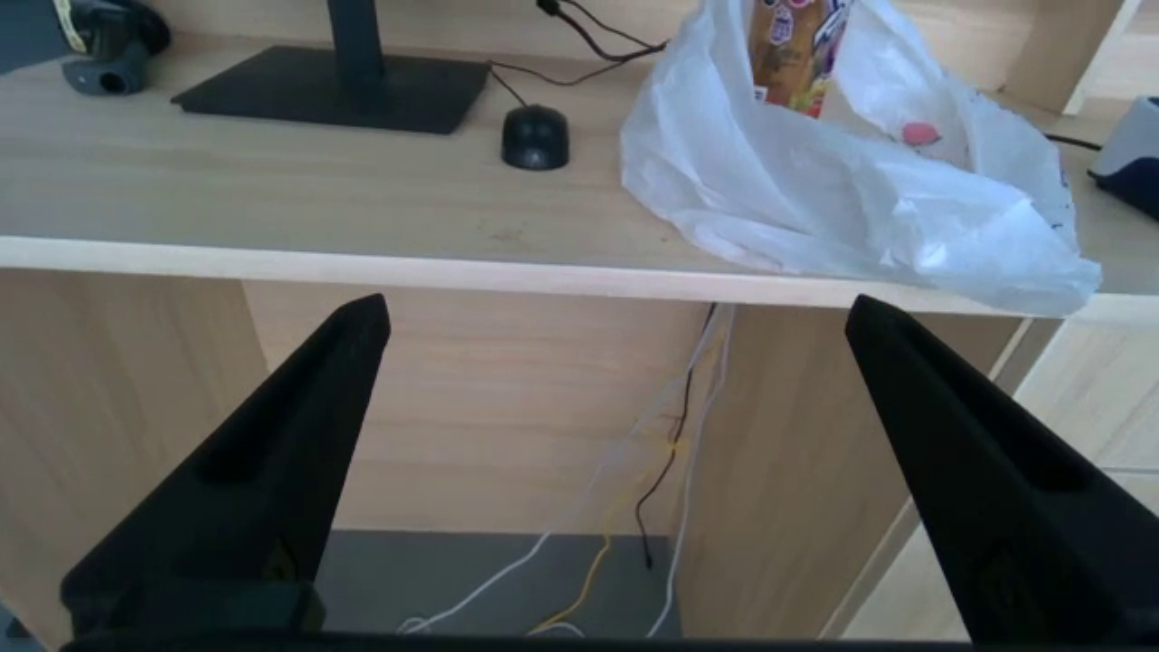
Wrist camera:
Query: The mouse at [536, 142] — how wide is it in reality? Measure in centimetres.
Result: approx. 4.8 centimetres
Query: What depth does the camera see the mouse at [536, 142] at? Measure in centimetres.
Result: approx. 43.3 centimetres
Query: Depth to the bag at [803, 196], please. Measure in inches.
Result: approx. 12.2 inches
